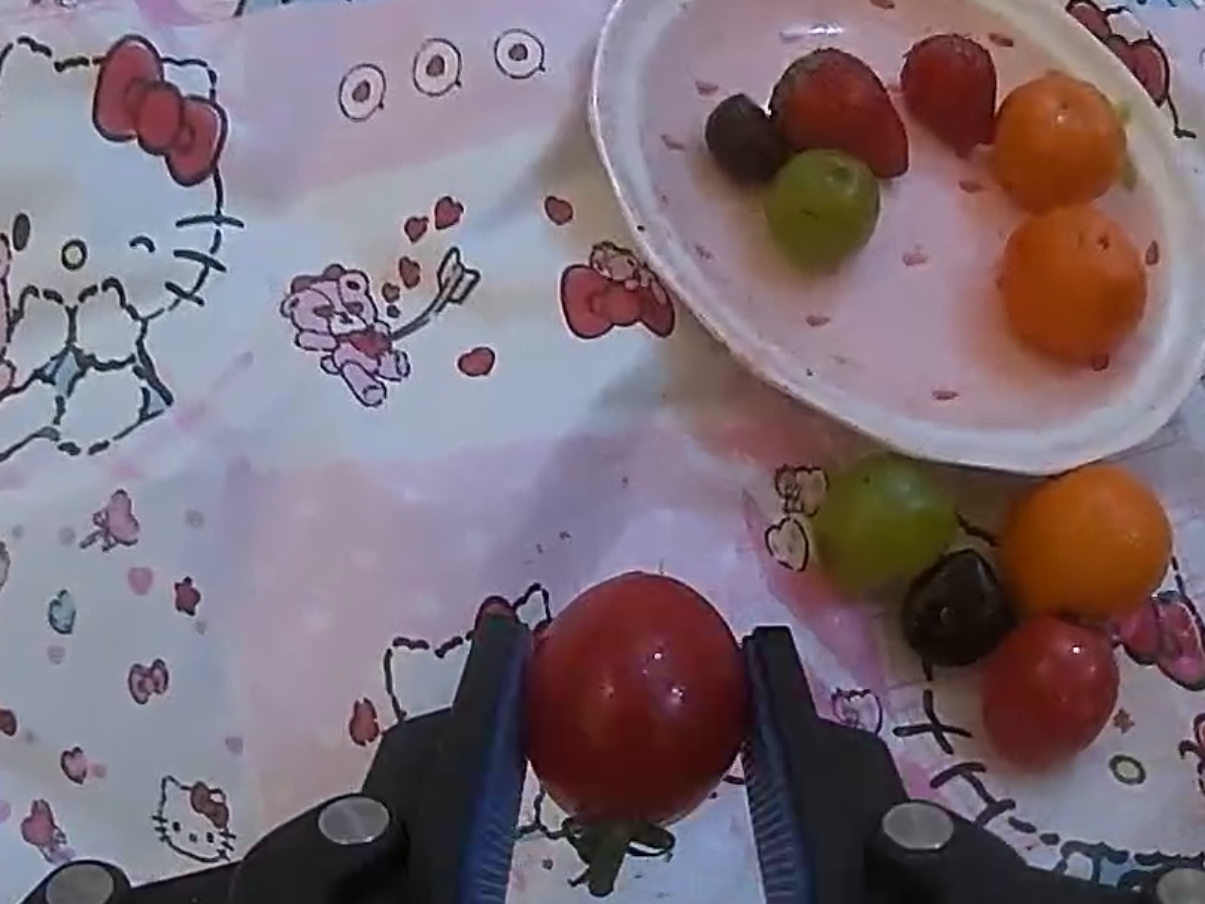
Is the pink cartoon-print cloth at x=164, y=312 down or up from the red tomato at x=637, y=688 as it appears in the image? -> Up
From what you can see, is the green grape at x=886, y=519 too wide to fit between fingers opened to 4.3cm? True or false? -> False
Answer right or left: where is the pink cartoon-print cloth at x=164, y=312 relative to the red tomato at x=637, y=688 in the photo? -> Left
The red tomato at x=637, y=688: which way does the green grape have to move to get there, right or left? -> Left
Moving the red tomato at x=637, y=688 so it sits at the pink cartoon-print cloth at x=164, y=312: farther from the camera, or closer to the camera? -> Farther
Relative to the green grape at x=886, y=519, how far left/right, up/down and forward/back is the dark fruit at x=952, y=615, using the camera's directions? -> Right: 1.5cm, down: 2.1cm and back: 0.3cm
